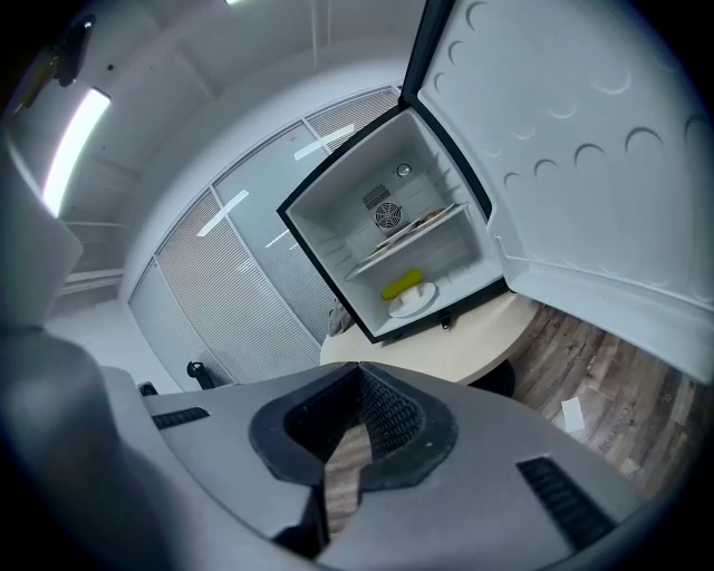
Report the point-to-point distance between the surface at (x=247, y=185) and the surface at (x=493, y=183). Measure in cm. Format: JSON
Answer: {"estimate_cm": 183.3}
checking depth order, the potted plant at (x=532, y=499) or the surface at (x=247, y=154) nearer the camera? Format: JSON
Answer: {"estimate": null}
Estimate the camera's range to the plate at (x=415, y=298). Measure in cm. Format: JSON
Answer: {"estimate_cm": 46.7}
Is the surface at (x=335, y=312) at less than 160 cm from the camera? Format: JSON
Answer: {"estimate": true}
